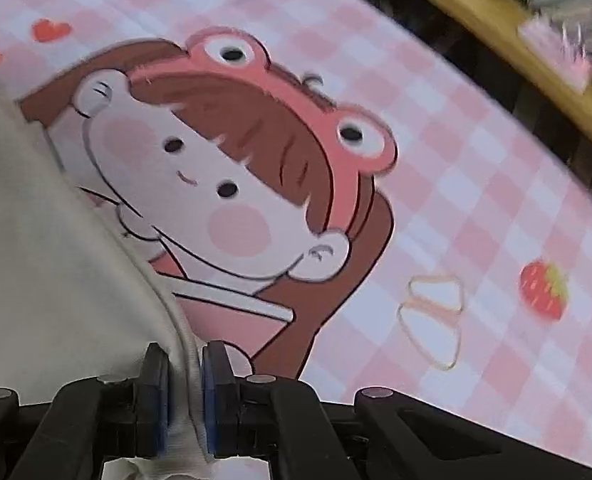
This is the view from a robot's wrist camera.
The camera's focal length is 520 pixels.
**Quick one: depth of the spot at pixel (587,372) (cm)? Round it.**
27 cm

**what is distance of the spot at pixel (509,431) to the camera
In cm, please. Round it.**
24 cm

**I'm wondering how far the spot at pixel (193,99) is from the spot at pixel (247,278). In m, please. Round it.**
0.11 m

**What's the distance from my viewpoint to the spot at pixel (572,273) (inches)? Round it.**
12 in

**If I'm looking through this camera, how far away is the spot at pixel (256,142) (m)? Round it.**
0.28 m

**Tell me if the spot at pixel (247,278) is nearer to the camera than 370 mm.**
Yes

